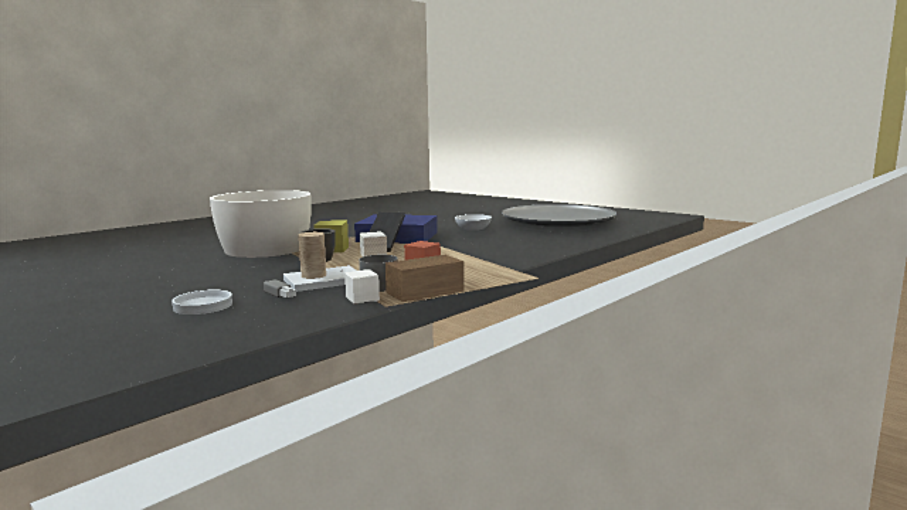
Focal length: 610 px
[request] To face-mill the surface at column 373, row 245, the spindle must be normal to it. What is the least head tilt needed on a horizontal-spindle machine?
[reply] 0 deg
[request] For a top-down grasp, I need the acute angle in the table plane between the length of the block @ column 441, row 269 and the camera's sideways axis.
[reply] 31 deg
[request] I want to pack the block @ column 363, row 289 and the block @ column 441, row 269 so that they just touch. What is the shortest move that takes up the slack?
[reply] 1.6 cm
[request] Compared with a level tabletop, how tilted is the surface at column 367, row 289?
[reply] 90 deg
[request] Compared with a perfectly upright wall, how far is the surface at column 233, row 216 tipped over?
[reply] 4 deg
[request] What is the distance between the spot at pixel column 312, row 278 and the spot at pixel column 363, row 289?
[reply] 10.1 cm
